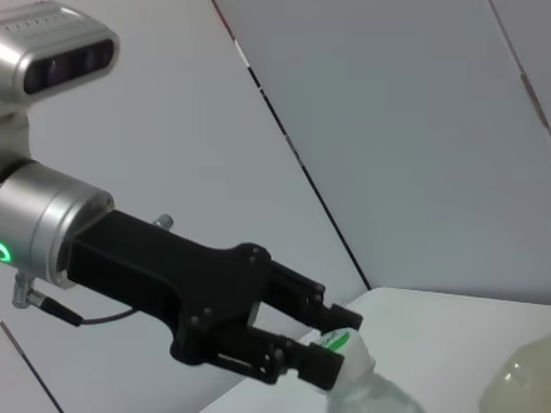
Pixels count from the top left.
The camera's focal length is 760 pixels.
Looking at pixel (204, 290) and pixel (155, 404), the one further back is pixel (155, 404).
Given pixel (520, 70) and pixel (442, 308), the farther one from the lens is pixel (442, 308).
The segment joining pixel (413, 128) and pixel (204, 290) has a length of 0.42 metres.
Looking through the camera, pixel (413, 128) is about 0.75 metres away.
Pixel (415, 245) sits 0.86 metres from the camera.
